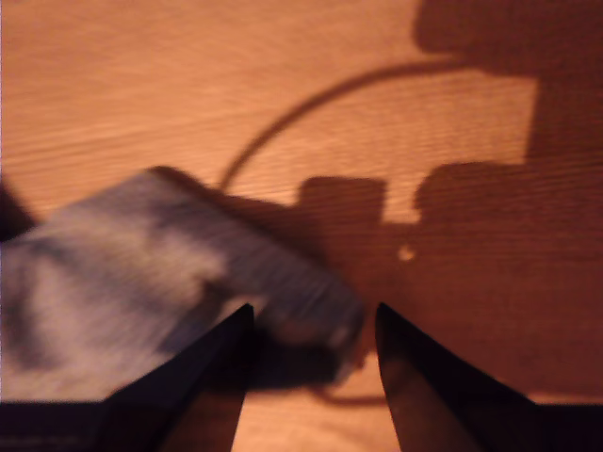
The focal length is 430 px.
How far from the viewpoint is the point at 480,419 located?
6.9 cm

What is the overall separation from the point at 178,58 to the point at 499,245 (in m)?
0.125

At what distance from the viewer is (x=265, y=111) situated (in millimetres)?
146

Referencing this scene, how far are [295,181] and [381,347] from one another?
0.202 feet

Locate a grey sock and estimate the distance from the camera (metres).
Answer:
[142, 283], 0.141 metres

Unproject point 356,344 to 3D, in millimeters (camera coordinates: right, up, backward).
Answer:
(17, -40, -148)

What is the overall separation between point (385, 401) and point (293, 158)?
90 millimetres

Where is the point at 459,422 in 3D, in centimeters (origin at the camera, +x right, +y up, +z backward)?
(2.7, -3.4, -7.6)

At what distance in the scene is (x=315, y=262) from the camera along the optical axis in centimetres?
14.8

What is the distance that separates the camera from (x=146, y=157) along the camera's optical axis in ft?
0.509

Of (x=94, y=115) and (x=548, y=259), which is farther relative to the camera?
(x=94, y=115)

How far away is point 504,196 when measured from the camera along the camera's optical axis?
0.135 meters

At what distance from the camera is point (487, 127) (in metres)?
0.134

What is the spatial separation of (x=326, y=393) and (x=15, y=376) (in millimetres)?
106

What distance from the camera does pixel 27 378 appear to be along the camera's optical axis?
14.3cm

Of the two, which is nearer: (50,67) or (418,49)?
(418,49)

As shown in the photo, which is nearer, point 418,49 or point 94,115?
point 418,49

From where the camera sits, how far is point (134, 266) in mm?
142
